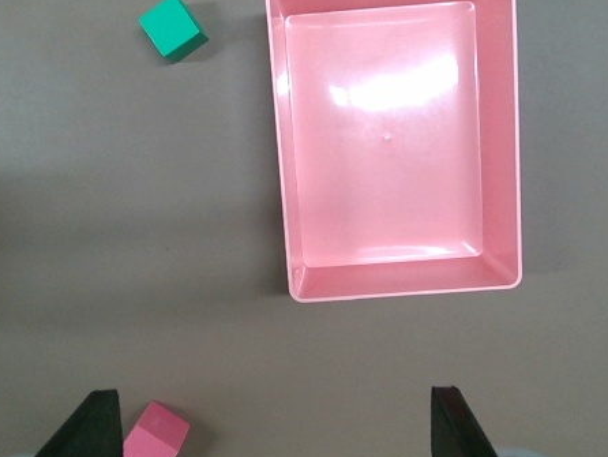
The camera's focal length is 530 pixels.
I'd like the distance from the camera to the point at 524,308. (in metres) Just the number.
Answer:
0.647
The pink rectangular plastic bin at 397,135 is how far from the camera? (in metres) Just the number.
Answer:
0.614
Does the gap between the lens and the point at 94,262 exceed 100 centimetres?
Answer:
No.
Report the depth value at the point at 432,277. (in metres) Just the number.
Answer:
0.589
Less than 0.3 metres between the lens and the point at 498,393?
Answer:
No.
